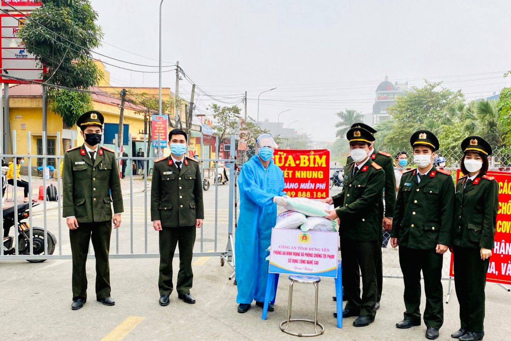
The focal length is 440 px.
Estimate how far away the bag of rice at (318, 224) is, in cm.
435.5
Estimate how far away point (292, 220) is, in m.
4.348
